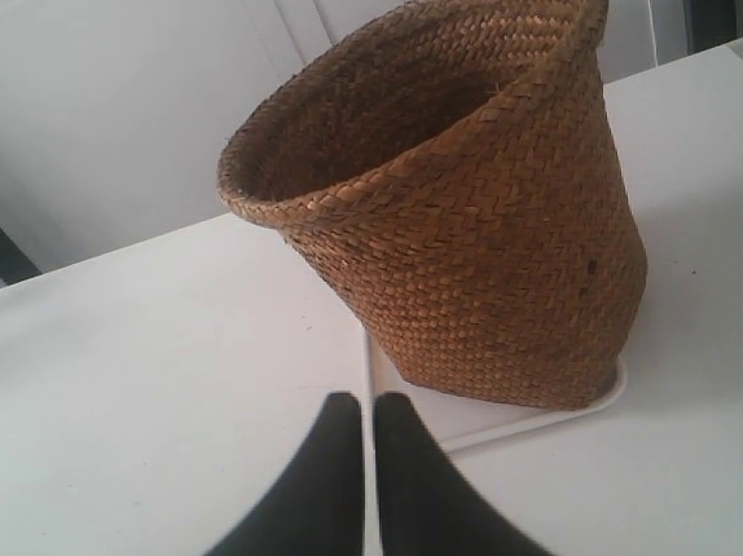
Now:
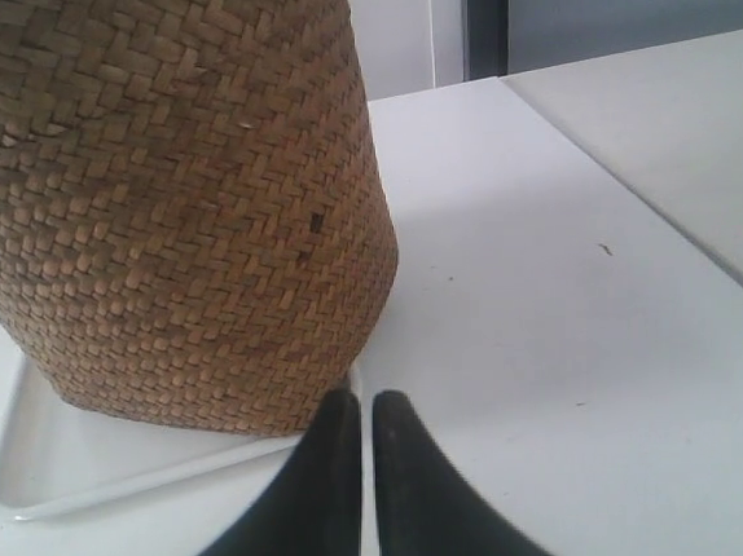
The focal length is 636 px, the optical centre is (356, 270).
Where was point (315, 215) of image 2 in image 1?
[590, 262]
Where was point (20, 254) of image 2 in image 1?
[405, 306]
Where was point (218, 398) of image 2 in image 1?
[525, 386]
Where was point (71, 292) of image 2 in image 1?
[434, 326]
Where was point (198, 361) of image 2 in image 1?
[513, 363]
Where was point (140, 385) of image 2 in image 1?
[471, 378]
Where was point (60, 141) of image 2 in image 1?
[439, 249]
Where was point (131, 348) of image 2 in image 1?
[469, 356]
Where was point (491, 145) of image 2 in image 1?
[727, 130]
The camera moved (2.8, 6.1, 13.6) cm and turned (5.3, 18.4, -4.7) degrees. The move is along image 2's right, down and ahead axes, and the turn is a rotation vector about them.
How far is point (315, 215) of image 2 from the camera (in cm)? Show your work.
In image 1: (590, 262)
Lens distortion: small
With the camera's turn undone = (590, 262) rotated by (-5.3, -18.4, 4.7) degrees = (374, 330)
Shift in y = 330 − 215 = 115 px
Pixels from centre = 330 − 270 = 60 px
Depth = (focal length × move down − pixels from centre × move ahead) / shift = (636 × 6.1 − 60 × 13.6) / 115 = (3879.6 − 816) / 115 = 3063.6 / 115 = 26.6 cm
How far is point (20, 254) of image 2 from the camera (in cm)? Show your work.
In image 1: (405, 306)
Lens distortion: small
With the camera's turn undone = (405, 306) rotated by (-5.3, -18.4, 4.7) degrees = (191, 363)
Shift in x = 191 − 20 = 171 px
Pixels from centre = 191 − 356 = -165 px
Depth = (focal length × move right − pixels from centre × move ahead) / shift = (636 × 2.8 − (-165) × 13.6) / 171 = (1780.8 − (-2244)) / 171 = 4024.8 / 171 = 23.5 cm
